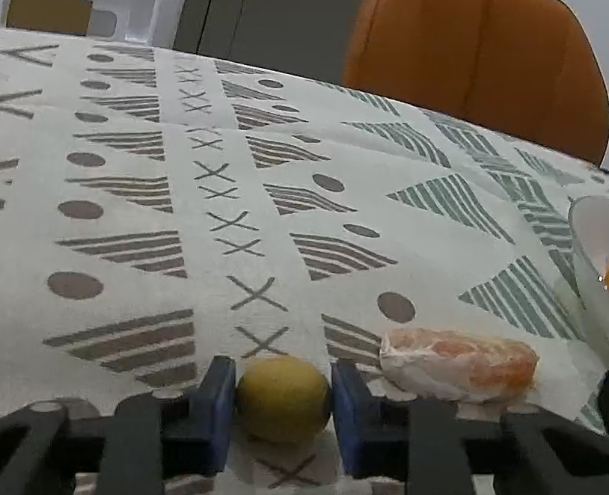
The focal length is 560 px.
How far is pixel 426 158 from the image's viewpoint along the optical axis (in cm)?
36.9

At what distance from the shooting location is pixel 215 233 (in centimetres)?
22.4

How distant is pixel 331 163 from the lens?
0.32 meters

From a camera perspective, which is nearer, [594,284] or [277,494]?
[277,494]

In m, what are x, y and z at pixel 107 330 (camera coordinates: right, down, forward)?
(-0.061, 0.026, 0.163)

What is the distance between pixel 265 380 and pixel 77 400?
0.191 feet

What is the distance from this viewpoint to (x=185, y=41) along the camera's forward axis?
151.8 cm

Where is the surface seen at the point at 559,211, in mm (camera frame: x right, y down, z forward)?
(187, -26, 378)

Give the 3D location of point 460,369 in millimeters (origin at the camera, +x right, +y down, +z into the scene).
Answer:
(55, 43, 188)

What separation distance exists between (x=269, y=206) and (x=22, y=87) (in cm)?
17.0

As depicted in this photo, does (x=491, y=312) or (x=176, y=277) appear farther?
(x=491, y=312)

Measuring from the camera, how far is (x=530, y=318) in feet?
0.83

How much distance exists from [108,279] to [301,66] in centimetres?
155.4

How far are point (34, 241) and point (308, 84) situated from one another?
29.2 centimetres

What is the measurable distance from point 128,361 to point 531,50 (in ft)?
2.56

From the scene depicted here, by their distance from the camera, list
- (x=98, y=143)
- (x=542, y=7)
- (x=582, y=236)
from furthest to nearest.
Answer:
1. (x=542, y=7)
2. (x=582, y=236)
3. (x=98, y=143)

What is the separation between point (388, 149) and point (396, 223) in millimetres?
89

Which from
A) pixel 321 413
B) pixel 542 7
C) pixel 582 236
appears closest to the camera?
pixel 321 413

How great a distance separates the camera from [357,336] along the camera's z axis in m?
0.20

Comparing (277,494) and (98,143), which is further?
(98,143)

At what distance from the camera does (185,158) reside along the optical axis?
274 mm

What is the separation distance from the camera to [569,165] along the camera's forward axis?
1.634 ft

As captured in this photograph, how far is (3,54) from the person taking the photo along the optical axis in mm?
319
